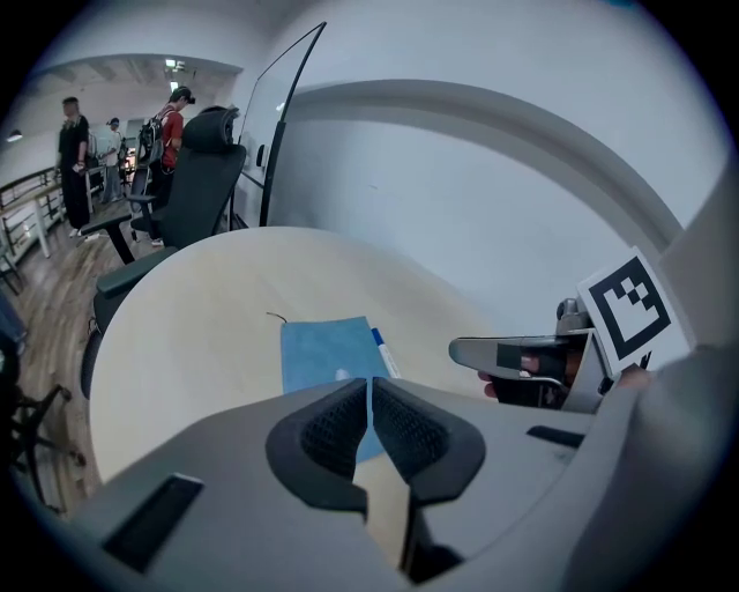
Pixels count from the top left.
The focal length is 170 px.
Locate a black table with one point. Black table not found
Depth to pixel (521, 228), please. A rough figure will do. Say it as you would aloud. Fifty-six centimetres
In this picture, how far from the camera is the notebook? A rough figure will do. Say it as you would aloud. Twenty-seven centimetres
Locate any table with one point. (427, 303)
